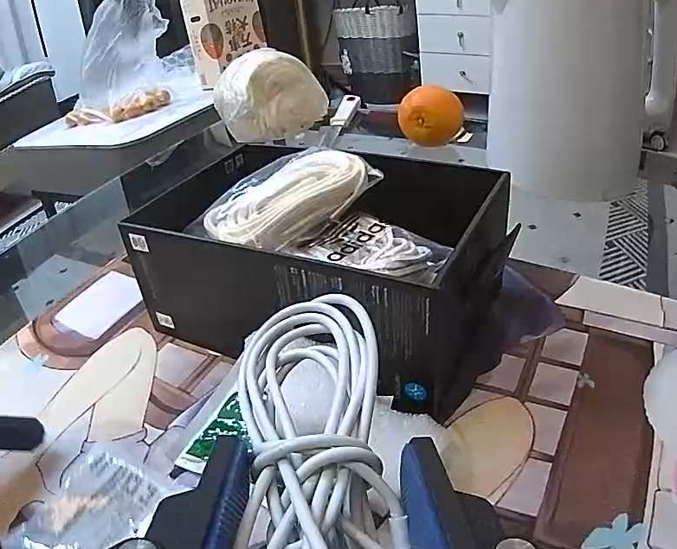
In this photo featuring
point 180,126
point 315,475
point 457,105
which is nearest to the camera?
point 315,475

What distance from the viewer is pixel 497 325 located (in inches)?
11.13

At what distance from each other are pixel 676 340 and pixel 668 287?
5.8cm

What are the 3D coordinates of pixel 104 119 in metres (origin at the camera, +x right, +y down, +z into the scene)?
(-0.576, -0.397, 1.194)

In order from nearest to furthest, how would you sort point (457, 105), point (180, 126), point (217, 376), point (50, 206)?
1. point (217, 376)
2. point (457, 105)
3. point (180, 126)
4. point (50, 206)

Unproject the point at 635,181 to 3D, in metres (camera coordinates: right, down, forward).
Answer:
(0.265, -0.088, 0.417)

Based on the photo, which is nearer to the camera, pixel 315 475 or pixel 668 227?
pixel 315 475

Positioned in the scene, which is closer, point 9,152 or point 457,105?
point 457,105

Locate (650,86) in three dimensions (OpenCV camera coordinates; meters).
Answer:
(0.298, -0.187, 0.425)

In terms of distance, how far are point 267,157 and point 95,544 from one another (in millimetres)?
251

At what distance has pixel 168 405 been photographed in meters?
0.254

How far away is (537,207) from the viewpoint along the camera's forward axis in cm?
40.5

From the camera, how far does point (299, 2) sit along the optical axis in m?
2.252

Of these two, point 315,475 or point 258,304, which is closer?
point 315,475

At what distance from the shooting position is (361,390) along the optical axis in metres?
0.127

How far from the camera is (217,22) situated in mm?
1191

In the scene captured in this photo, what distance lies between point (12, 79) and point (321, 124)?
1.708 meters

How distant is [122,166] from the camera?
1.027m

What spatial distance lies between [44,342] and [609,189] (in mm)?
447

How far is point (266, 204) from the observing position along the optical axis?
28.3cm

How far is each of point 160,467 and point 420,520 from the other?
6.49 inches

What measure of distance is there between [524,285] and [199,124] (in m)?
0.980

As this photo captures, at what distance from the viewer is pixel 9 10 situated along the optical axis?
9.167 feet
